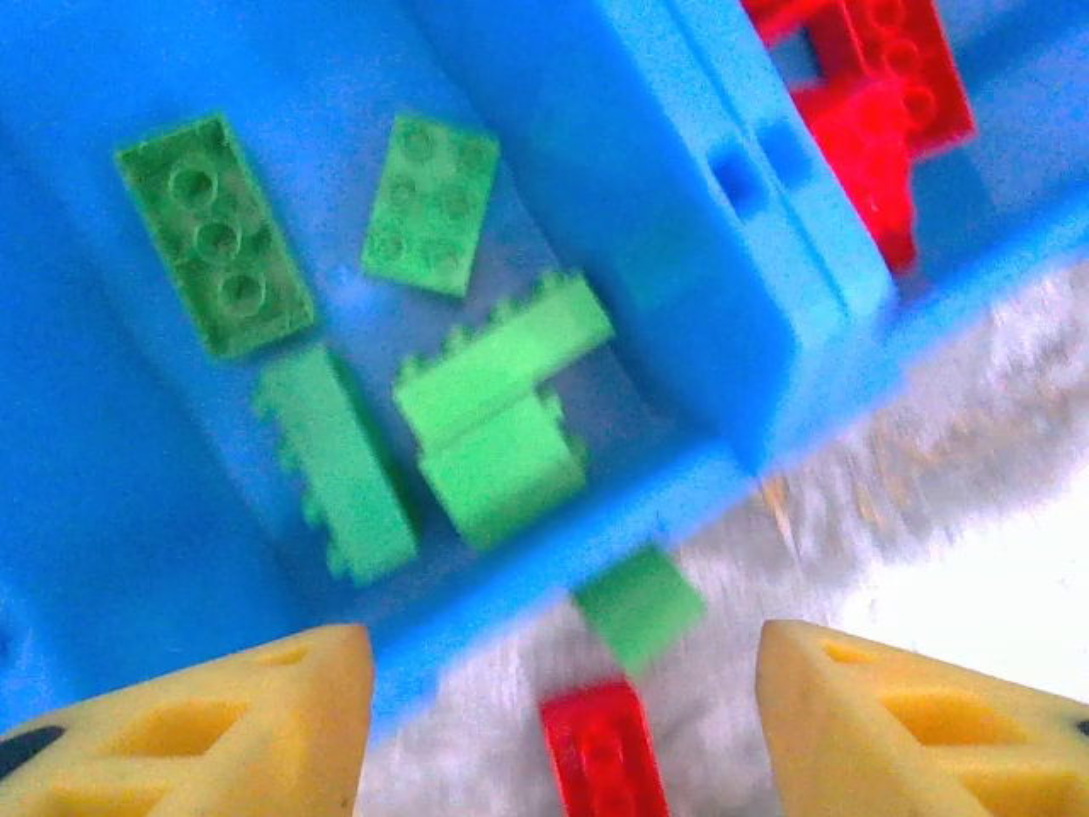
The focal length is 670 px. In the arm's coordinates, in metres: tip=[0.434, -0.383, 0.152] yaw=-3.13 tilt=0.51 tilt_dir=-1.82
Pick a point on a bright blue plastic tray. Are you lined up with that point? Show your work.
Bright blue plastic tray: at (681, 186)
Going straight down, the gripper lands at: (518, 563)
Error right in the image ≈ 0.026 m
Error up in the image ≈ 0.077 m
Image right, in the arm's axes = (cos(yaw), sin(yaw)) = (cos(-3.13), sin(-3.13)) = (-1.000, -0.012)
Image up, in the arm's axes = (-sin(yaw), cos(yaw)) = (0.012, -1.000)
Move = error right × image right + error up × image up = 0.026 × (-1.000, -0.012) + 0.077 × (0.012, -1.000) = (-0.025, -0.077) m
Goal = tip + move = (0.434, -0.383) + (-0.025, -0.077) = (0.409, -0.460) m
Length of the move = √((-0.025)² + (-0.077)²) = 0.081 m
Lined up (within 0.02 m)? 0.081 ≥ 0.02, so no
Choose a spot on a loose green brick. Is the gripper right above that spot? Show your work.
Loose green brick: at (638, 605)
Going straight down, the gripper lands at: (518, 563)
Error right in the image ≈ 0.038 m
Error up in the image ≈ -0.018 m
Image right, in the arm's axes = (cos(yaw), sin(yaw)) = (cos(-3.13), sin(-3.13)) = (-1.000, -0.012)
Image up, in the arm's axes = (-sin(yaw), cos(yaw)) = (0.012, -1.000)
Move = error right × image right + error up × image up = 0.038 × (-1.000, -0.012) + (-0.018) × (0.012, -1.000) = (-0.038, 0.018) m
Goal = tip + move = (0.434, -0.383) + (-0.038, 0.018) = (0.396, -0.365) m
Length of the move = √((-0.038)² + 0.018²) = 0.042 m
Lined up (within 0.02 m)? 0.042 ≥ 0.02, so no
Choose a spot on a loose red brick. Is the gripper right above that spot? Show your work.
Loose red brick: at (604, 759)
Going straight down, the gripper lands at: (518, 563)
Error right in the image ≈ 0.029 m
Error up in the image ≈ -0.068 m
Image right, in the arm's axes = (cos(yaw), sin(yaw)) = (cos(-3.13), sin(-3.13)) = (-1.000, -0.012)
Image up, in the arm's axes = (-sin(yaw), cos(yaw)) = (0.012, -1.000)
Move = error right × image right + error up × image up = 0.029 × (-1.000, -0.012) + (-0.068) × (0.012, -1.000) = (-0.030, 0.068) m
Goal = tip + move = (0.434, -0.383) + (-0.030, 0.068) = (0.404, -0.315) m
Length of the move = √((-0.030)² + 0.068²) = 0.074 m
Lined up (within 0.02 m)? 0.074 ≥ 0.02, so no
